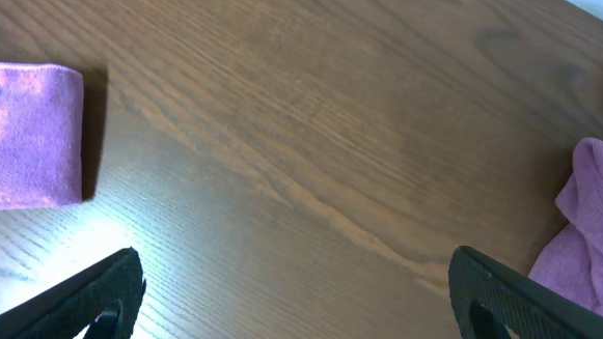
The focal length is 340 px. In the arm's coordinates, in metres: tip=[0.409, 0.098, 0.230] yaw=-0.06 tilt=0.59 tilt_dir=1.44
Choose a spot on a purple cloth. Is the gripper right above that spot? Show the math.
Purple cloth: at (20, 120)
Spot straight below the gripper: (280, 225)
Error right in the image: about -0.226 m
Error up in the image: about 0.090 m
Image right, in the arm's axes = (cos(yaw), sin(yaw)) = (cos(-0.06), sin(-0.06)) = (0.998, -0.060)
Image up, in the arm's axes = (-sin(yaw), cos(yaw)) = (0.060, 0.998)
Move = error right * image right + error up * image up = -0.226 * (0.998, -0.060) + 0.090 * (0.060, 0.998) = (-0.220, 0.103) m
Target = tip + move = (0.409, 0.098) + (-0.220, 0.103) = (0.189, 0.201) m
Length of the move = sqrt((-0.220)^2 + 0.103^2) = 0.243 m
Lined up (within 0.02 m)? 0.243 >= 0.02, so no
